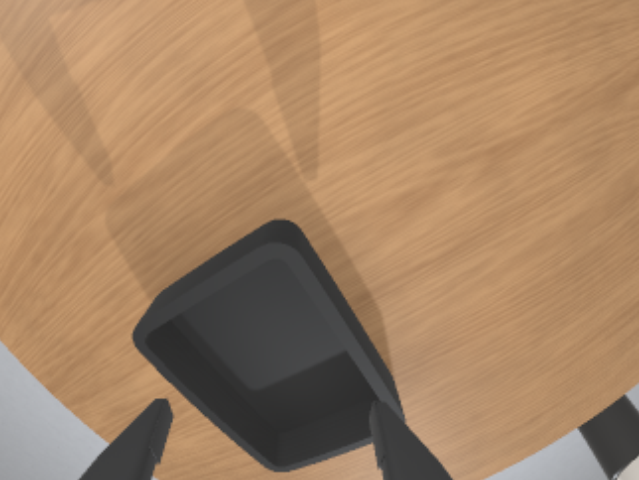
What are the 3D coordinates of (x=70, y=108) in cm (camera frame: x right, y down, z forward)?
(-11.1, -6.6, 12.4)

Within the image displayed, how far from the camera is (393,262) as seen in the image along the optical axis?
0.158m

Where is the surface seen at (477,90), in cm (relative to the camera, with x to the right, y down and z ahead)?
(6.8, -6.7, 13.2)

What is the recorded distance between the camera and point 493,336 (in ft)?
0.579

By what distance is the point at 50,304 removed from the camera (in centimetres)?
15.6

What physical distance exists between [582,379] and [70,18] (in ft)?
1.261

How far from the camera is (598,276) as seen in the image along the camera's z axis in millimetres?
167

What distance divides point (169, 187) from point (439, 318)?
14.5cm

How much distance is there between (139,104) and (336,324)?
12.4 centimetres

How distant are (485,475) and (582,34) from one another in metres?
0.329

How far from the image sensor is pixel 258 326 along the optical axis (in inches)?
6.42

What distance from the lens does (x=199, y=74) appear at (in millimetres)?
126

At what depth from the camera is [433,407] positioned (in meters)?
0.194

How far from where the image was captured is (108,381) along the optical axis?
0.579 ft
